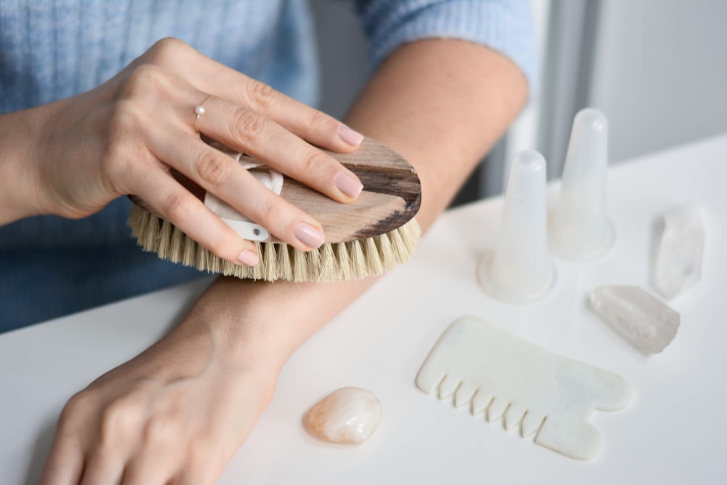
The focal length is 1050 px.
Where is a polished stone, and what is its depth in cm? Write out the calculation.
Pixel: (345, 416)
Opposite edges: (307, 425), (381, 408)
Apparent size = √((381 - 307)² + (425 - 408)²) = 76 px
True size ≈ 3.2 cm
Depth = focal length × true size / apparent size = 1050 × 3.2 / 76 = 44.2 cm
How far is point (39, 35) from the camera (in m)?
0.570
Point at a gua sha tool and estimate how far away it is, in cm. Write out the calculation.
Pixel: (523, 386)
Opposite edges: (431, 351), (621, 408)
Apparent size = √((621 - 431)² + (408 - 351)²) = 198 px
True size ≈ 8.6 cm
Depth = focal length × true size / apparent size = 1050 × 8.6 / 198 = 45.6 cm
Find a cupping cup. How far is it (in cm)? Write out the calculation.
Pixel: (520, 237)
Opposite edges: (512, 302), (531, 150)
Apparent size = √((531 - 512)² + (302 - 150)²) = 153 px
True size ≈ 7.1 cm
Depth = focal length × true size / apparent size = 1050 × 7.1 / 153 = 48.7 cm
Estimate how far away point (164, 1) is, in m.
0.594
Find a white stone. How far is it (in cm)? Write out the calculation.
Pixel: (679, 251)
Opposite edges: (668, 297), (690, 204)
Apparent size = √((690 - 668)² + (297 - 204)²) = 96 px
True size ≈ 4.6 cm
Depth = focal length × true size / apparent size = 1050 × 4.6 / 96 = 50.3 cm
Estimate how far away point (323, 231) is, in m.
0.433
